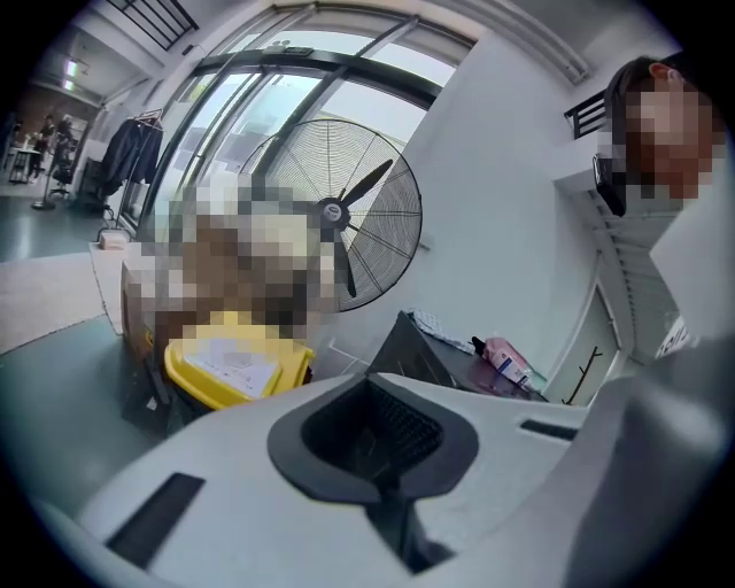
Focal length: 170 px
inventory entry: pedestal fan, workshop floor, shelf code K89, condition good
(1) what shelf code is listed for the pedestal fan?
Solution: the shelf code listed is K89.
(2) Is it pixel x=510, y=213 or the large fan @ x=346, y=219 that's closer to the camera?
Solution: large fan @ x=346, y=219
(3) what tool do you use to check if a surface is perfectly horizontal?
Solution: a spirit level
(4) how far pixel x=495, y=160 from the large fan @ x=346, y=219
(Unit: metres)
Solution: 1.166
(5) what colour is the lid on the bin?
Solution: yellow
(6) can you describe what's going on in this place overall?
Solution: it's an indoor workspace with a green floor, pale walls and tall dark-framed windows, seen through a fisheye lens. a big round fan stands by the glass near a bin and a blurred-out area, with clothes hanging on a rack further back. a person in a white top with a pixelated face is on the right.
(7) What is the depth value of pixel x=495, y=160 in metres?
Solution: 0.849
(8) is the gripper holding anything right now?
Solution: no, nothing that i can see
